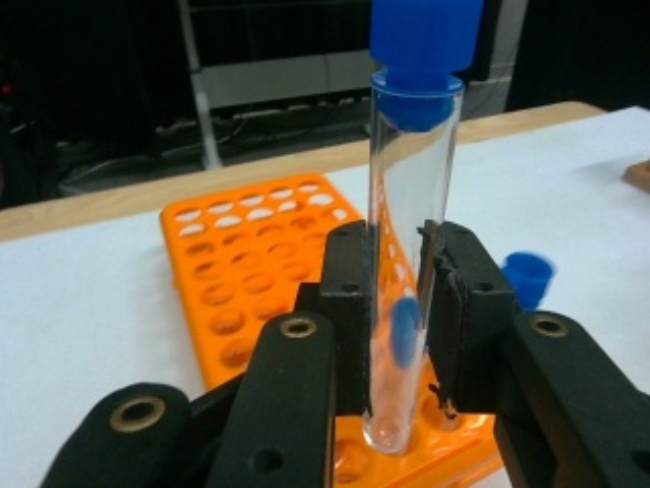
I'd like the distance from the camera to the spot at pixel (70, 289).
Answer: 0.322 meters
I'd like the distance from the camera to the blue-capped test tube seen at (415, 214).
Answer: 0.070 meters
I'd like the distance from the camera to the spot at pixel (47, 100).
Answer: 1.719 meters
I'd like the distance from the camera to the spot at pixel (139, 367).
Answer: 0.266 meters
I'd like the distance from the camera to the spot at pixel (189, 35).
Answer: 1.478 meters
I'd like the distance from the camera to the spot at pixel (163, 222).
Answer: 0.302 meters
